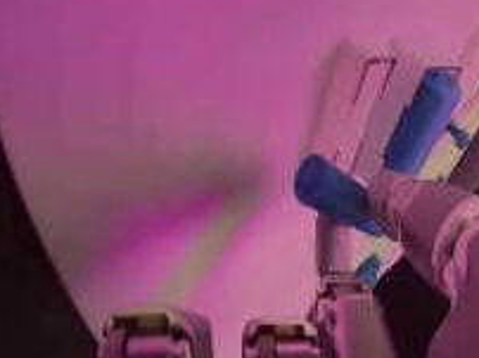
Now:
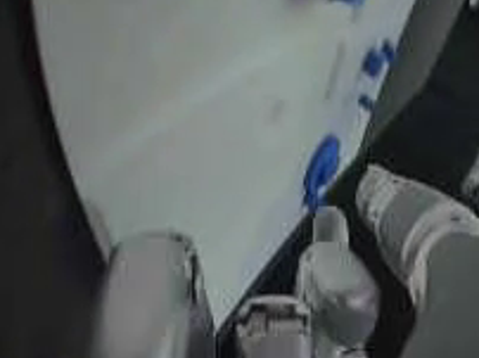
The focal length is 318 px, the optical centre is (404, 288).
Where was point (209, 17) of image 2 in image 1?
[241, 216]
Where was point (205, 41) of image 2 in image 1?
[236, 234]
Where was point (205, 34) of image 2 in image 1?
[236, 229]
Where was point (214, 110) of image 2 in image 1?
[246, 277]
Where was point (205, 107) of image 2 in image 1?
[236, 278]
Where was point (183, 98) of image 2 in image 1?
[214, 279]
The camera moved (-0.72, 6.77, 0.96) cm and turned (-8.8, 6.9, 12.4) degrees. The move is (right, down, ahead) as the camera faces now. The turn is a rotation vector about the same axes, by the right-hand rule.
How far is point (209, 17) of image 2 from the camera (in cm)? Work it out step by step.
Match in image 1: (241, 216)
Lens distortion: too large to triangulate
Estimated depth ~ 10.4 cm
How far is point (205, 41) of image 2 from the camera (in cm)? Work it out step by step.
Match in image 1: (236, 234)
Lens distortion: too large to triangulate
Estimated depth ~ 10.9 cm
